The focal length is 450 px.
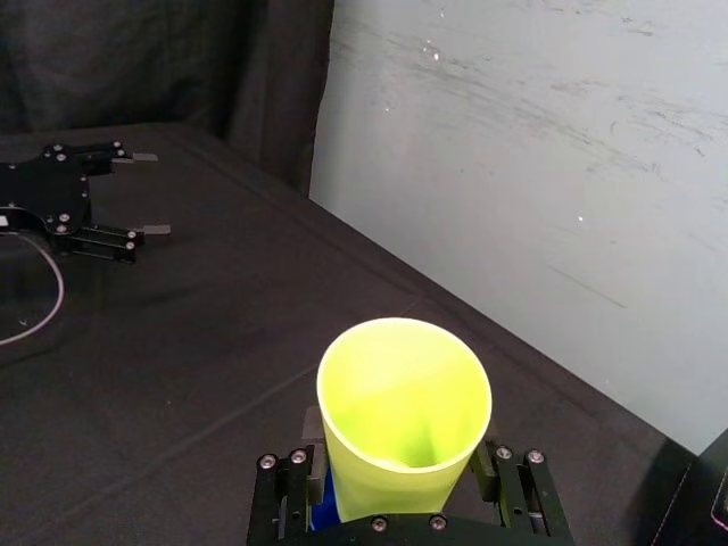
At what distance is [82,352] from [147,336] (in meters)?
0.048

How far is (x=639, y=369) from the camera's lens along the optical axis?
2.066 feet

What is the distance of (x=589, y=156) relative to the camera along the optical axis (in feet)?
1.956

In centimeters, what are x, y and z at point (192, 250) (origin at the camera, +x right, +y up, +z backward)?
(-19.3, 3.2, -49.0)

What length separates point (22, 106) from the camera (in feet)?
2.099

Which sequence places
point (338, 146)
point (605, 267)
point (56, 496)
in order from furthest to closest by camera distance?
point (338, 146) → point (605, 267) → point (56, 496)

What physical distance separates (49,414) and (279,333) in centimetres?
17.8

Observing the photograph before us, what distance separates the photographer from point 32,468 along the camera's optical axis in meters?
0.277

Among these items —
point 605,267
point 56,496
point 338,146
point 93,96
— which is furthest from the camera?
point 338,146

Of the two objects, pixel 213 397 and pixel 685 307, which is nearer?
pixel 213 397

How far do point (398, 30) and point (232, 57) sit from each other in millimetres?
286

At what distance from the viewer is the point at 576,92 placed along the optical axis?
585 millimetres

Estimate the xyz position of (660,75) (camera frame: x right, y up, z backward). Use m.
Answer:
(0.339, 0.238, -0.515)

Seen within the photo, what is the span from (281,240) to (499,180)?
14.49 inches

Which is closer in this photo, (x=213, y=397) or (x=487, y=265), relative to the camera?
(x=213, y=397)

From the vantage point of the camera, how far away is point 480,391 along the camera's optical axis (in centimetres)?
15.5

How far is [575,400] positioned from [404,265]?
232 millimetres

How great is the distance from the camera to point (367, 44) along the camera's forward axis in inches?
31.92

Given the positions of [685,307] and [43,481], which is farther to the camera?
[685,307]

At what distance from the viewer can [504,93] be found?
2.147 ft

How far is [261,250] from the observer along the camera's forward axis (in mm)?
511

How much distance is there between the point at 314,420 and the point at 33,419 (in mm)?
253

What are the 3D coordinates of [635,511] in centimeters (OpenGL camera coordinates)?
(19.4, -16.8, -32.2)
